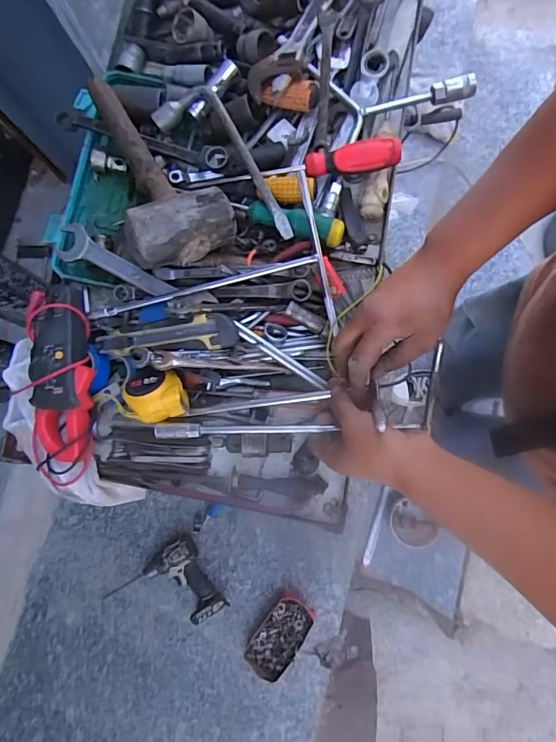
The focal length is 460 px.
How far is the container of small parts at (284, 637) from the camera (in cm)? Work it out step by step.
Opposite edges: (305, 603), (255, 672)
Real size across the view ≈ 20.7 cm
Size in pixels = √((305 − 255)² + (672 − 603)²) = 85 px
Distance from the camera = focal length × real size ÷ size in pixels = 460 × 20.7 ÷ 85 = 112.0 cm
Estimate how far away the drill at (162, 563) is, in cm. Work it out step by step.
Opposite edges: (104, 598), (193, 539)
Real size across the view ≈ 26.4 cm
Size in pixels = √((193 − 104)² + (598 − 539)²) = 107 px
Distance from the camera = focal length × real size ÷ size in pixels = 460 × 26.4 ÷ 107 = 113.5 cm
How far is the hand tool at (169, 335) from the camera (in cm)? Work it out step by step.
Opposite edges: (95, 342), (238, 331)
Real size across the view ≈ 15.5 cm
Size in pixels = √((238 − 95)² + (342 − 331)²) = 143 px
Distance from the camera = focal length × real size ÷ size in pixels = 460 × 15.5 ÷ 143 = 49.9 cm
